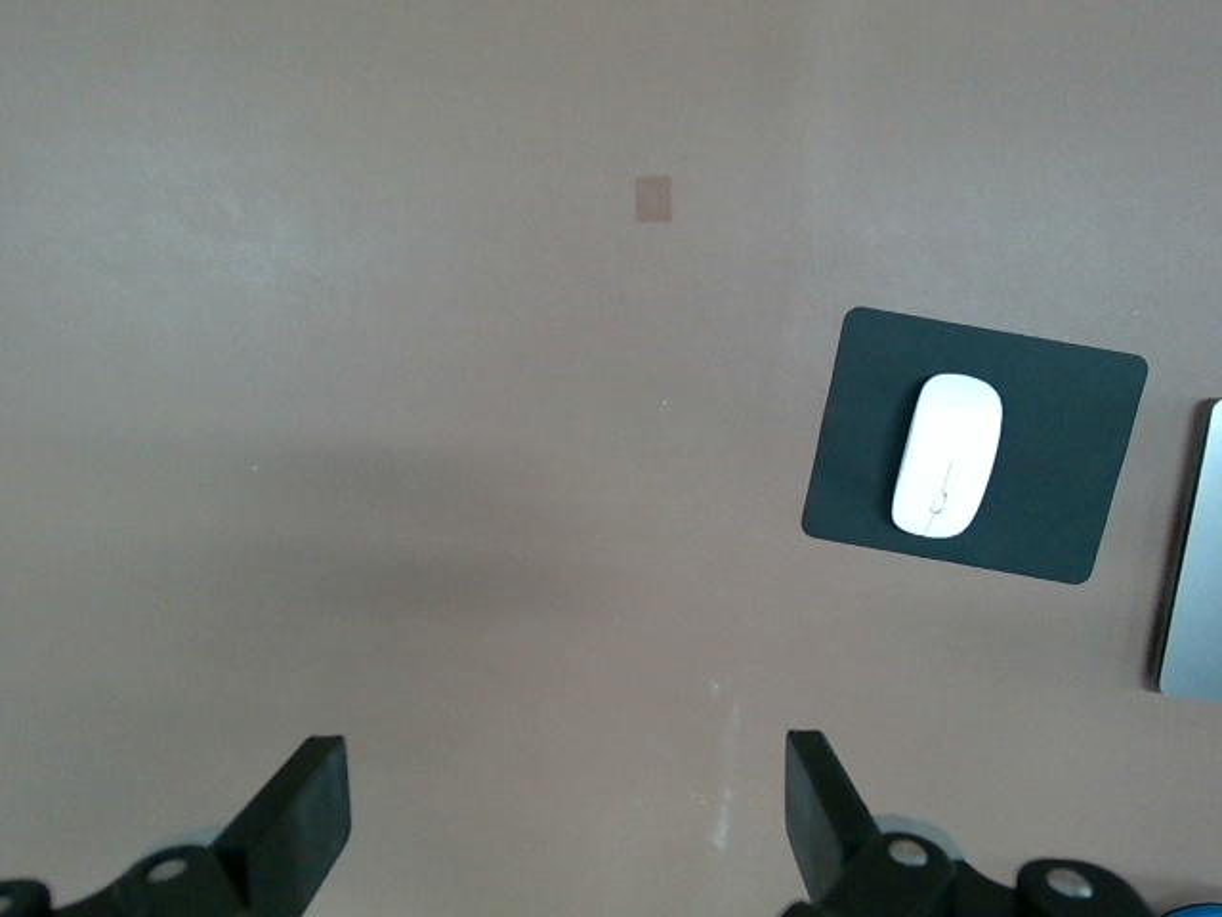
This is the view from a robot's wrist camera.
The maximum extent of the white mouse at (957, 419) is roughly 4.3 inches.
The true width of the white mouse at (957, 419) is 2.3 inches.
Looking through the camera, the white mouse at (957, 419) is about 19.2 inches away.
